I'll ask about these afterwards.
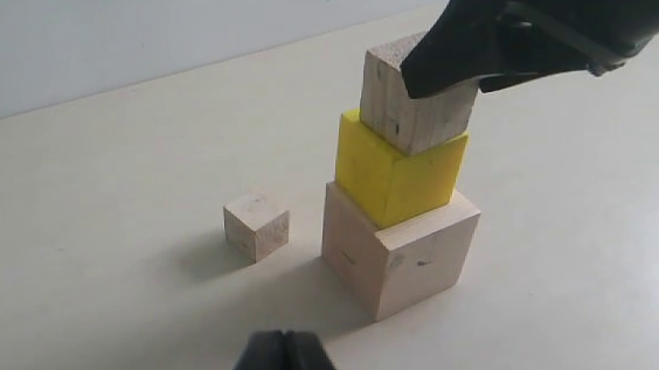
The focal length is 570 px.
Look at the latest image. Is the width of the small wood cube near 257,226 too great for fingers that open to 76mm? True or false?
False.
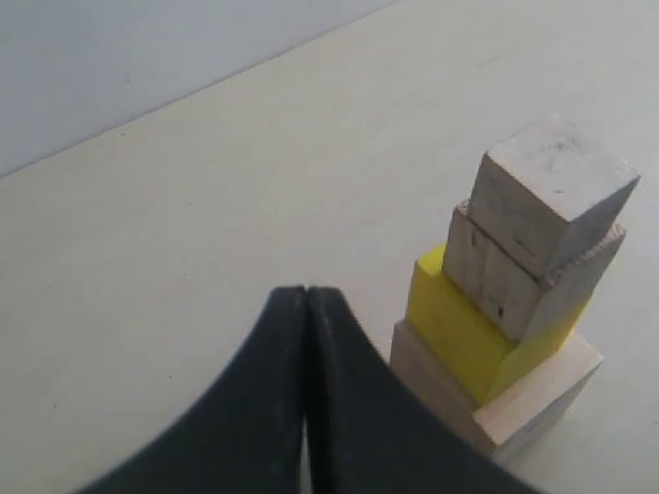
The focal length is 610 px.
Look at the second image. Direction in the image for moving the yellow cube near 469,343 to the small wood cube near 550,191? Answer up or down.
up
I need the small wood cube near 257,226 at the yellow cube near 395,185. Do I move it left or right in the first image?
right
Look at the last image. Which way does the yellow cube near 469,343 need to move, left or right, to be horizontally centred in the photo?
left
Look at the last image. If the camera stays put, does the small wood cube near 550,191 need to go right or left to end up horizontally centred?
left
